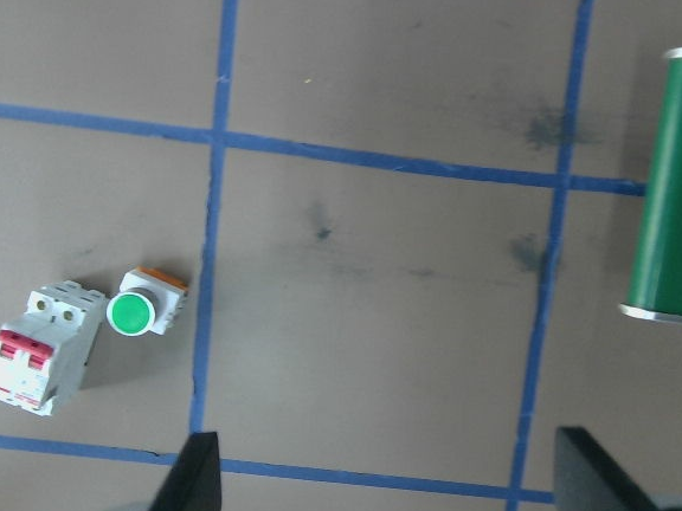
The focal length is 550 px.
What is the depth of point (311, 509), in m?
0.416
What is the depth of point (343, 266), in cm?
39.5
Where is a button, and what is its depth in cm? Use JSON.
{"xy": [133, 312], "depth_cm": 36.5}
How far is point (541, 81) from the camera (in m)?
0.385
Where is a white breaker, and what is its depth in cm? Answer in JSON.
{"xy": [34, 351], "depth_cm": 34.4}
